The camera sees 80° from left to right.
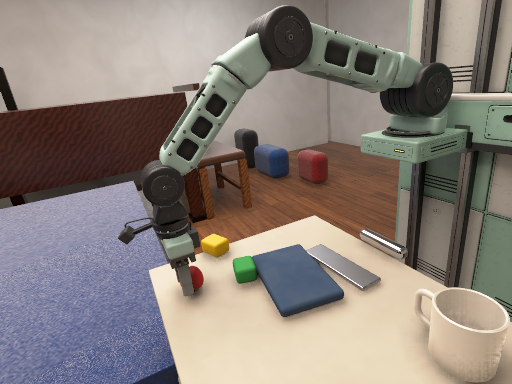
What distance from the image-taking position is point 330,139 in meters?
5.609

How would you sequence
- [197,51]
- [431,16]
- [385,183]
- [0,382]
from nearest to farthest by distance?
[0,382] < [431,16] < [385,183] < [197,51]

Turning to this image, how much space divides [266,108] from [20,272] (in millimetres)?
4135

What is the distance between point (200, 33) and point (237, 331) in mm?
4302

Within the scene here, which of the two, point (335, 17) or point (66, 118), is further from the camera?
point (335, 17)

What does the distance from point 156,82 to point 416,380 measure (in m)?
4.226

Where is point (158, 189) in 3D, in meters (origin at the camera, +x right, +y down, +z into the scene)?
(-0.168, -0.004, 0.521)

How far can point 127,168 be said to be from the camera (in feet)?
7.950

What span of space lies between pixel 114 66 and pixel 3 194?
223.9 centimetres

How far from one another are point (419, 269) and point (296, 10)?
917mm

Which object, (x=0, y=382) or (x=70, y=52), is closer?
(x=0, y=382)

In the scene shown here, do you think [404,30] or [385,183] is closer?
[385,183]

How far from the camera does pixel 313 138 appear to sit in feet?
17.486

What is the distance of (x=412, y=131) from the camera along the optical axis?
0.753 m

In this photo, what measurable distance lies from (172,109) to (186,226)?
2.084 m

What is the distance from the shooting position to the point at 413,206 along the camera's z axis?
3.146ft

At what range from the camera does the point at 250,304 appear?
59.0 cm

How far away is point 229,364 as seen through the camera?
0.469 meters

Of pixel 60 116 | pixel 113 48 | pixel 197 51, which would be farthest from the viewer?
pixel 197 51

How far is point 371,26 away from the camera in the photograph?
4236 mm

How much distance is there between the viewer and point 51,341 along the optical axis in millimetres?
770

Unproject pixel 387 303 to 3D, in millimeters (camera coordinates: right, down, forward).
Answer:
(241, 204, 555)

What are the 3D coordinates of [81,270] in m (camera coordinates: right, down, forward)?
(-0.620, 0.279, 1.075)
